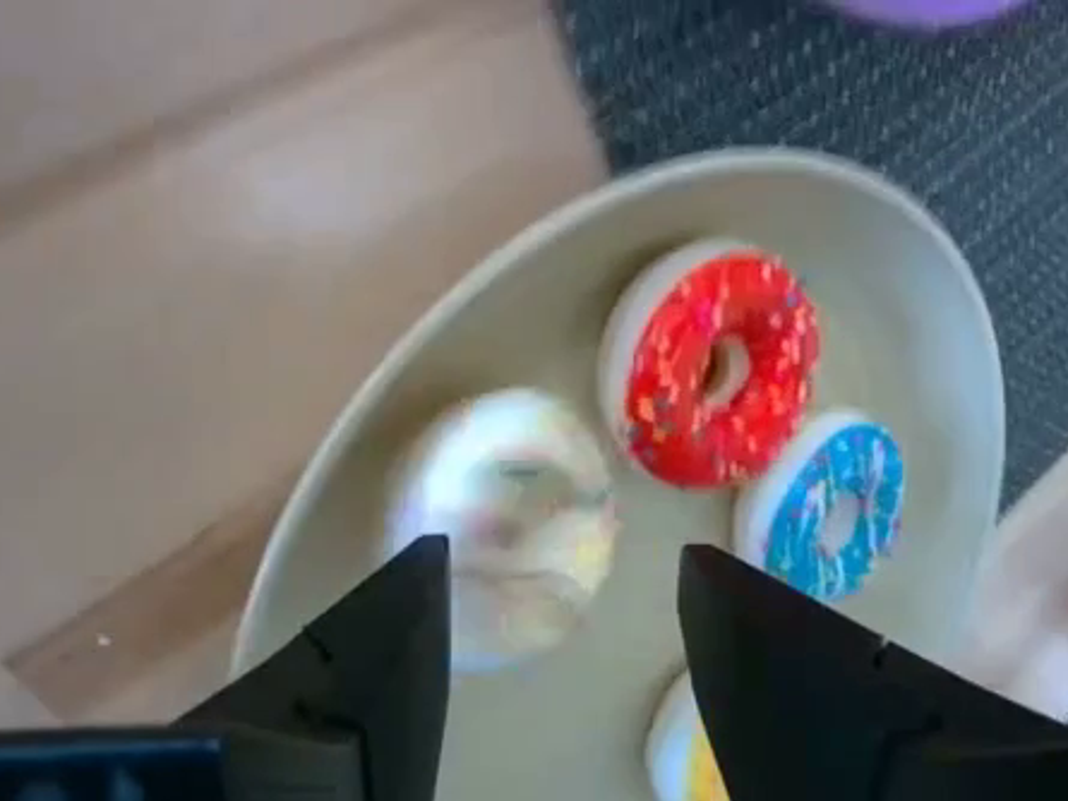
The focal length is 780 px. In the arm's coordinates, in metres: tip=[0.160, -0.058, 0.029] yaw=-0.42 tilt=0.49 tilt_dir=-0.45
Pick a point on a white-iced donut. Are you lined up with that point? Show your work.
White-iced donut: at (502, 483)
Where the gripper would land: (512, 519)
Error right in the image ≈ -0.002 m
Error up in the image ≈ 0.007 m
Image right, in the arm's axes = (cos(yaw), sin(yaw)) = (cos(-0.42), sin(-0.42)) = (0.913, -0.408)
Image up, in the arm's axes = (-sin(yaw), cos(yaw)) = (0.408, 0.913)
Move = error right × image right + error up × image up = -0.002 × (0.913, -0.408) + 0.007 × (0.408, 0.913) = (0.001, 0.007) m
Target = tip + move = (0.160, -0.058) + (0.001, 0.007) = (0.161, -0.051) m
Distance to move = √(0.001² + 0.007²) = 0.007 m
Lined up (within 0.02 m)? 0.007 < 0.02, so yes
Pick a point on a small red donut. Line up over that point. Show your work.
Small red donut: at (721, 428)
Where the gripper would land: (512, 519)
Error right in the image ≈ 0.045 m
Error up in the image ≈ 0.008 m
Image right, in the arm's axes = (cos(yaw), sin(yaw)) = (cos(-0.42), sin(-0.42)) = (0.913, -0.408)
Image up, in the arm's axes = (-sin(yaw), cos(yaw)) = (0.408, 0.913)
Move = error right × image right + error up × image up = 0.045 × (0.913, -0.408) + 0.008 × (0.408, 0.913) = (0.044, -0.011) m
Target = tip + move = (0.160, -0.058) + (0.044, -0.011) = (0.204, -0.069) m
Distance to move = √(0.044² + (-0.011)²) = 0.045 m
Already lined up (within 0.02 m)? 0.045 ≥ 0.02, so no
